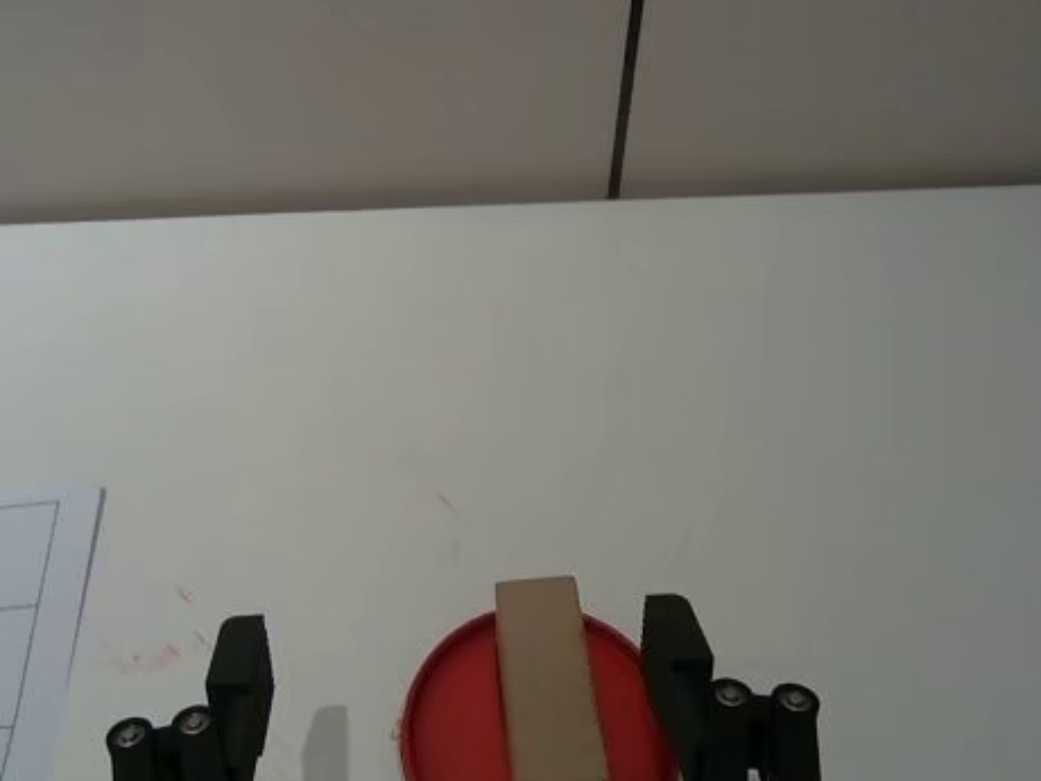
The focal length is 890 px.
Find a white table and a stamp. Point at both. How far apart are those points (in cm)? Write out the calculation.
White table: pixel (888, 404), depth: about 28.0 cm
Stamp: pixel (544, 693), depth: about 19.4 cm
Offset in the image plane: about 13.5 cm
Depth offset = 28.0 - 19.4 = 8.6 cm
Total distance = sqrt(offset in the image plane^2 + depth offset^2) = sqrt(13.5^2 + 8.6^2) = 16.0 cm
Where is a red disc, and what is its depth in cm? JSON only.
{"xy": [449, 739], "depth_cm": 21.5}
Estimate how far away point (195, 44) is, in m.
0.298
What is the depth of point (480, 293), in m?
0.311
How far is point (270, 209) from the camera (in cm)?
34.9
